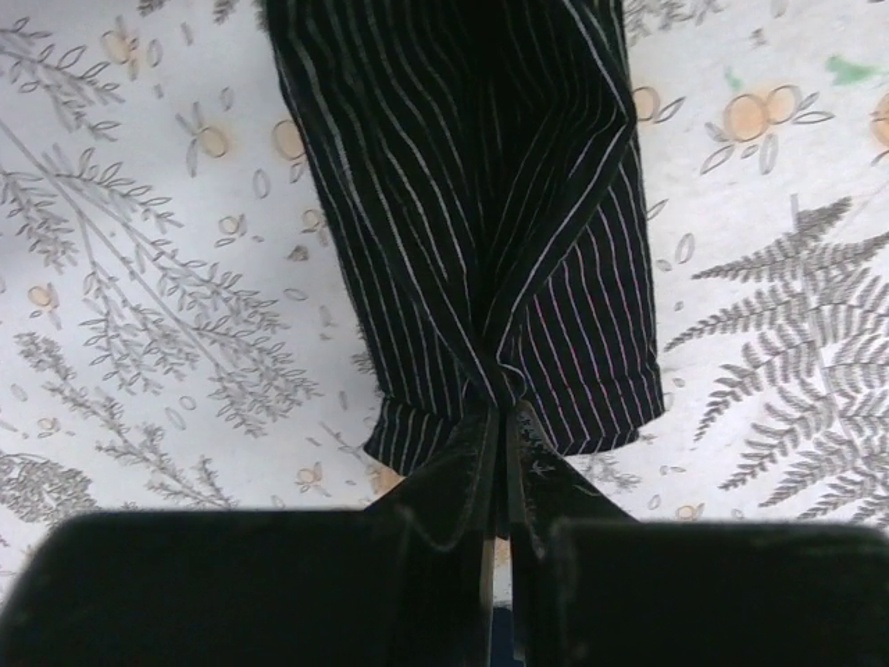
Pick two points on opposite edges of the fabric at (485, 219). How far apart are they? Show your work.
Real span ≈ 9.4 cm
Edge pixels: (334, 237), (643, 202)
Span in the image = sqrt((643 - 334)^2 + (237 - 202)^2) = 311 px
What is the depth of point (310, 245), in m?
0.20
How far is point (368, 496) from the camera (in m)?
0.26
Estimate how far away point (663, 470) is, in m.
0.24
